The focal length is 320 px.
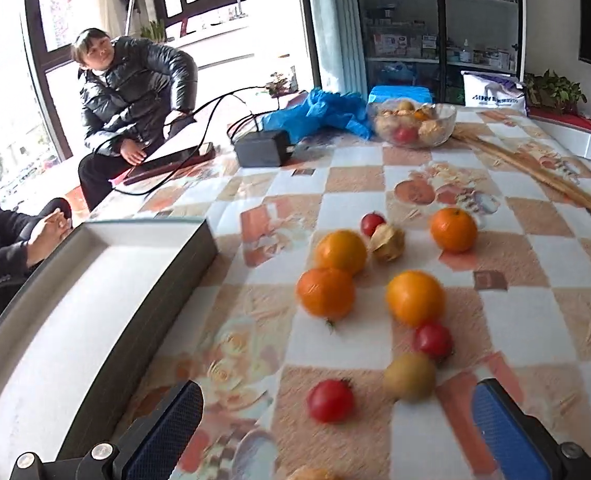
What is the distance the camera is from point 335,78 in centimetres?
139.4

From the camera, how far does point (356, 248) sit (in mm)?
206

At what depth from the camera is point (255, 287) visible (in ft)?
0.756

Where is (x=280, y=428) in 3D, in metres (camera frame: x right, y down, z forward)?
(-0.010, 0.095, 0.143)

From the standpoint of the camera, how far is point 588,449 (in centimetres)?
8.5

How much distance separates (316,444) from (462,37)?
6.424 feet

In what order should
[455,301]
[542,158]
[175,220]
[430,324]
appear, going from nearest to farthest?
[430,324] < [455,301] < [175,220] < [542,158]

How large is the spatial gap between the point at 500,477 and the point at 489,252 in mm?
169

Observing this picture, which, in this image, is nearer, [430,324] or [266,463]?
[266,463]

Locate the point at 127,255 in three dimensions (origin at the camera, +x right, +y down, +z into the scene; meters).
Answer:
(-0.177, 0.010, 0.304)

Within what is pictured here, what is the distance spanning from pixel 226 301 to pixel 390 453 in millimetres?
150

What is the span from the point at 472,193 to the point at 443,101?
1629 mm

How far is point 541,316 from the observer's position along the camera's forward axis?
16.0 centimetres

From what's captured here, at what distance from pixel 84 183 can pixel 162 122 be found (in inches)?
17.72

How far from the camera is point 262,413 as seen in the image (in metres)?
0.152

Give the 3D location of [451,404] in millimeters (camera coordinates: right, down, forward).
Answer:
(79, 83, 134)

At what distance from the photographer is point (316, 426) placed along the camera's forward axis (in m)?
0.142

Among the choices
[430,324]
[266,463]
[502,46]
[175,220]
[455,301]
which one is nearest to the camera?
[266,463]

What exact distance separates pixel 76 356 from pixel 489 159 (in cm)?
48.8

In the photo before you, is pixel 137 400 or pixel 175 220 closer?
pixel 137 400

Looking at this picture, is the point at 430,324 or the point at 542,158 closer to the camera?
the point at 430,324

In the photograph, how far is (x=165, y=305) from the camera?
20.7cm

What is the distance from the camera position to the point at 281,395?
15.9 cm
